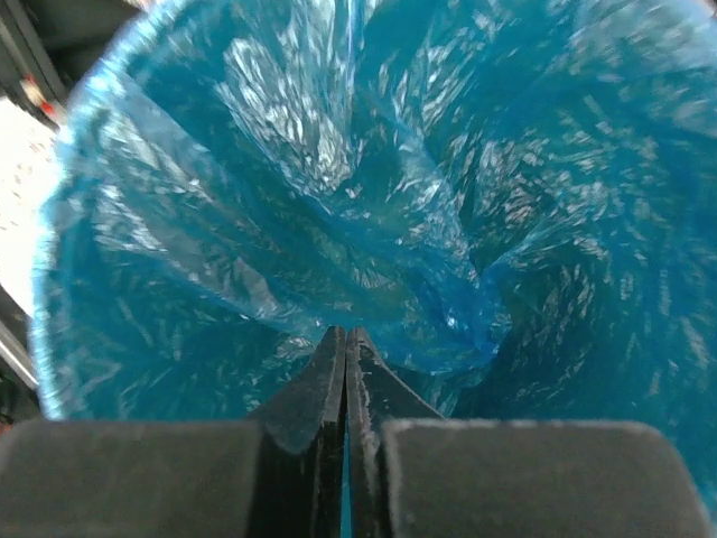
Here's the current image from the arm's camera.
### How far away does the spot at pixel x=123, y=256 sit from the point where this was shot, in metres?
~0.193 metres

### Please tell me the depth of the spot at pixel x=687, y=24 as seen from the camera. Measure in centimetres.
~15.1 centimetres

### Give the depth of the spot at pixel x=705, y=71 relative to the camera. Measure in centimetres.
~15.4 centimetres

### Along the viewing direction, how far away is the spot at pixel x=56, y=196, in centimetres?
~17.3 centimetres

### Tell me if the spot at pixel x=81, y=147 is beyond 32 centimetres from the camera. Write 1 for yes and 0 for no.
0

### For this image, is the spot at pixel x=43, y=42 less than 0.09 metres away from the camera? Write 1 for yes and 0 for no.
0

